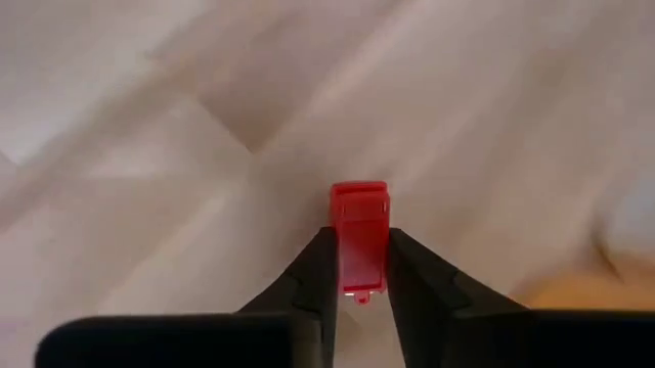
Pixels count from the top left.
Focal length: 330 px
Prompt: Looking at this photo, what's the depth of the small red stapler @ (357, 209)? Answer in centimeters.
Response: 10.2

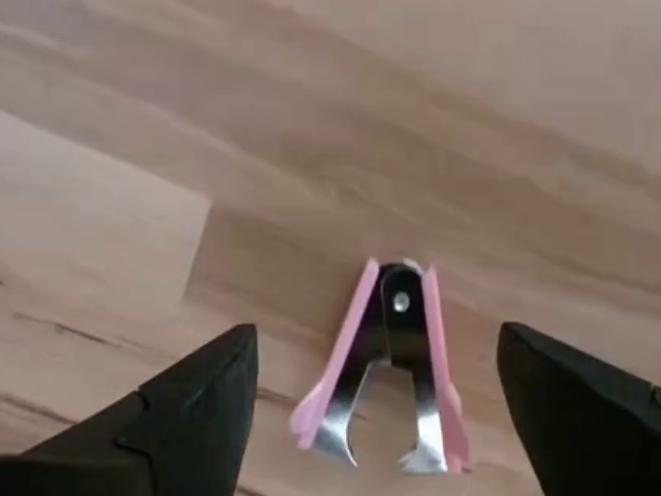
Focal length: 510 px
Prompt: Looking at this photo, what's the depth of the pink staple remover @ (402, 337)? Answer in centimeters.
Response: 13.9

